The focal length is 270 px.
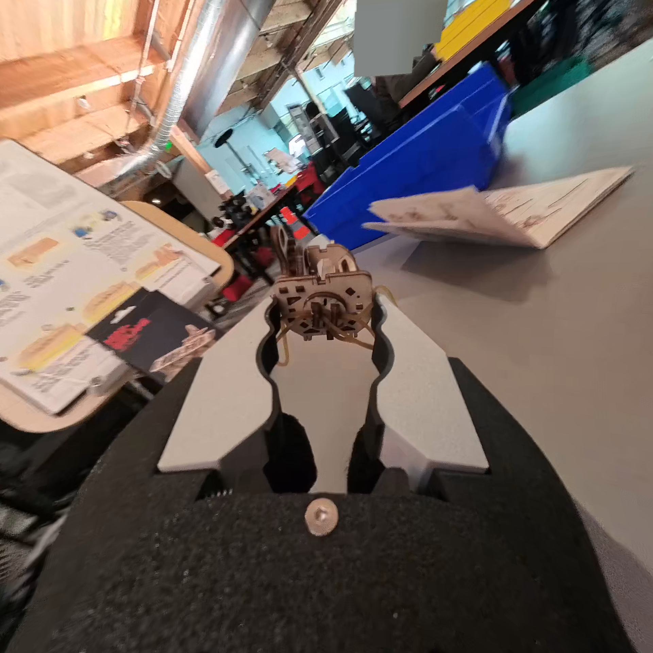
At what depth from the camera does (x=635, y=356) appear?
131 millimetres

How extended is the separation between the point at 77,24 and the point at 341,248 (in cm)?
527.4

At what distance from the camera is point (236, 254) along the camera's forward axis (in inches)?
151.93

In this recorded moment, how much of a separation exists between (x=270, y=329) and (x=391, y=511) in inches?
2.89

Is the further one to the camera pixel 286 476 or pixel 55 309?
pixel 55 309

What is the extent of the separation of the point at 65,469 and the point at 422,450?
5.313 ft

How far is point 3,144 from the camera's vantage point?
0.465 meters

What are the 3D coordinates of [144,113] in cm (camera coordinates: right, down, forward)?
(-316.8, -371.2, 476.6)

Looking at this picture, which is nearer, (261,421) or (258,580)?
(258,580)

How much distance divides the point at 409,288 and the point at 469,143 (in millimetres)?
185

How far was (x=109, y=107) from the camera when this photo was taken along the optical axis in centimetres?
448.1

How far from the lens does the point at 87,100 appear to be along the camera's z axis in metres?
4.000

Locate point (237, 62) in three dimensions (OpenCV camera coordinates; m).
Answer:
(-1.284, -3.804, 3.941)

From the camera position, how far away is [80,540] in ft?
0.163

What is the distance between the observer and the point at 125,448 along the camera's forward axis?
6.5 centimetres

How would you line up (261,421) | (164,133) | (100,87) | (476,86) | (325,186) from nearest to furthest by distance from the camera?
(261,421) < (476,86) < (325,186) < (100,87) < (164,133)

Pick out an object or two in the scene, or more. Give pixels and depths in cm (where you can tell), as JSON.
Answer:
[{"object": "instruction board", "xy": [88, 265], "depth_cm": 40.4}, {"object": "black box", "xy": [155, 335], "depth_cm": 34.2}, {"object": "tan rubber band", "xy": [356, 335]}, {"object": "open instruction booklet", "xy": [495, 212], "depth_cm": 19.0}, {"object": "blue bin", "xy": [424, 169], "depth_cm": 35.6}, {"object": "wooden model assembly", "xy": [323, 300], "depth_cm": 13.0}]

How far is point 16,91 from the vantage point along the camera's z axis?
9.516 ft
